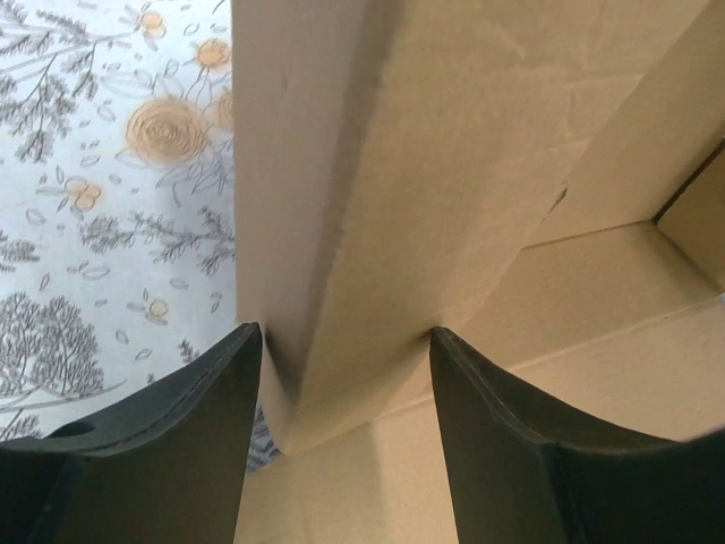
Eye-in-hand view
**Question:** Along the viewing direction, how far away is the spot at x=374, y=135 in cm?
**Answer:** 7.7

**Question:** What distance is the spot at x=406, y=224 from the camera at in cm?
**Answer:** 10.1

**Question:** What's the range from the camera to the spot at x=348, y=40 in cm?
**Answer:** 6.9

**Question:** quick q: the spot at x=528, y=339 farther from cam than the spot at x=287, y=411?
**Answer:** yep

**Question:** the depth at the spot at x=91, y=56 in cm?
**Answer:** 25.0

**Question:** Can you tell how far the spot at x=173, y=510 is from the camera in cm?
**Answer:** 7.8

**Question:** Give an estimate of the distance between the spot at x=287, y=411 and the spot at x=406, y=224. In cm, please.
**Answer:** 9.3

